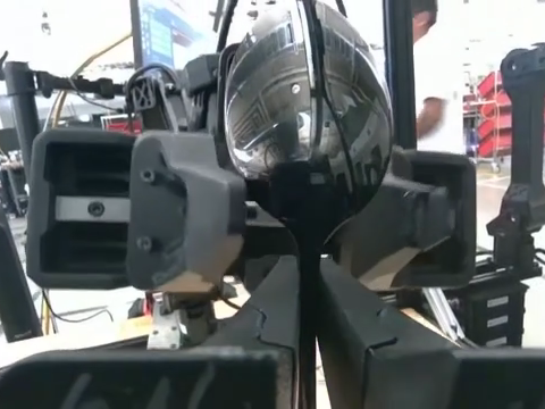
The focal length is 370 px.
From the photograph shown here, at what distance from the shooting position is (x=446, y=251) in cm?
17.0

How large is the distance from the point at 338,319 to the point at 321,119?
0.043 m

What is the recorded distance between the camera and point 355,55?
8.9 cm

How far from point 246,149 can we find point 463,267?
0.416 feet

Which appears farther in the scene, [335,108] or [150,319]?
[150,319]

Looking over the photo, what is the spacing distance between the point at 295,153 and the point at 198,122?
16.8 centimetres

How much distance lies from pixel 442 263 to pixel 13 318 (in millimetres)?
1939

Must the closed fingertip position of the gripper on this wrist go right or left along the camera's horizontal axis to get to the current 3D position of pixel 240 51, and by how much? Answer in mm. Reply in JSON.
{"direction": "left", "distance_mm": 19}

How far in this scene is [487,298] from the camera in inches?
25.80

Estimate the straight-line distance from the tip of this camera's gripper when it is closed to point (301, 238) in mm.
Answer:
22

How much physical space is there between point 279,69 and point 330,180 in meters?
0.029

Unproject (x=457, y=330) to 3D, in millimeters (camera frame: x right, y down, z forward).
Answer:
(275, 187, 542)

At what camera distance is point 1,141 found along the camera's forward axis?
4.226 metres

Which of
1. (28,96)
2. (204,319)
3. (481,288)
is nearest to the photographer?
(204,319)

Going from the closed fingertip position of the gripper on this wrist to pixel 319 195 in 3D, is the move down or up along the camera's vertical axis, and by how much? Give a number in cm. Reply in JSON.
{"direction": "up", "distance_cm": 2.2}

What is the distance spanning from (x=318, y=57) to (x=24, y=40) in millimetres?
5170

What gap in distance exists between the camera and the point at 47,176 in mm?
141

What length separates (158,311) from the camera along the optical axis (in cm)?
67.2

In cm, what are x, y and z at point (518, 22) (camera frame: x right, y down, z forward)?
(286.2, -212.1, 425.4)

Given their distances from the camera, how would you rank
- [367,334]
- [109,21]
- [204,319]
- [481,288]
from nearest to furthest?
[367,334]
[204,319]
[481,288]
[109,21]

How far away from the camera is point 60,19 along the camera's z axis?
3.990 m

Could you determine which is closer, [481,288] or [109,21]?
[481,288]

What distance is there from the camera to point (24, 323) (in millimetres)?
1623

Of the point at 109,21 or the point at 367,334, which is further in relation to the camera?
the point at 109,21

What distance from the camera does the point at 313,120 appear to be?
0.273 ft

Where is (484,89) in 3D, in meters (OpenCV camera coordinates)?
(2.564, -1.394, 4.428)

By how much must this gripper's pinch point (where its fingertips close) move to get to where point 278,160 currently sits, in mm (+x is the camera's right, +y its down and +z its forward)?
(-9, -30, -23)
